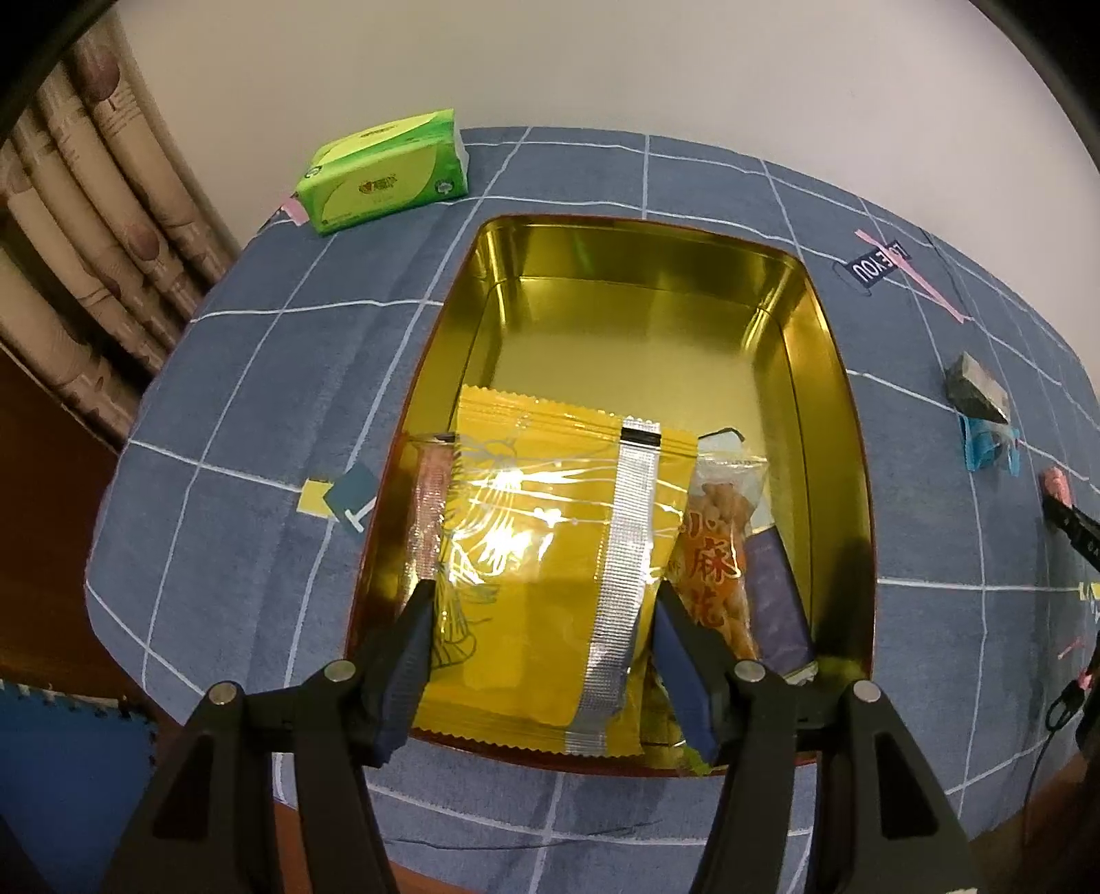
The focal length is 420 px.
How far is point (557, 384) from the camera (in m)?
0.203
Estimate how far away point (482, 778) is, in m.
0.136
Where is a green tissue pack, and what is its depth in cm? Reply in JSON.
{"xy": [406, 162], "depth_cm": 24.1}
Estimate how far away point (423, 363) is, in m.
0.153
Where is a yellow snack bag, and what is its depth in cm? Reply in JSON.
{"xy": [563, 510], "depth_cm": 10.6}
